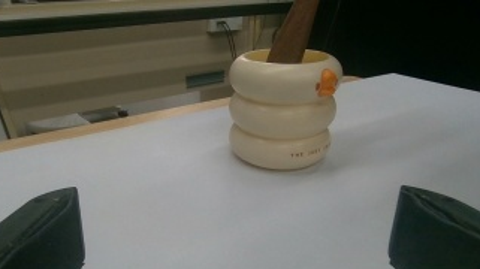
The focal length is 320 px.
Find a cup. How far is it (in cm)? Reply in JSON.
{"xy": [283, 109], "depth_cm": 27.8}
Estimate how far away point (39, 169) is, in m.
0.325
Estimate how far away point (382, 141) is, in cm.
36.0
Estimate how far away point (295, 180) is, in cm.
29.5
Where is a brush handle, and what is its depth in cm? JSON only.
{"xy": [293, 30], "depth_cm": 28.2}
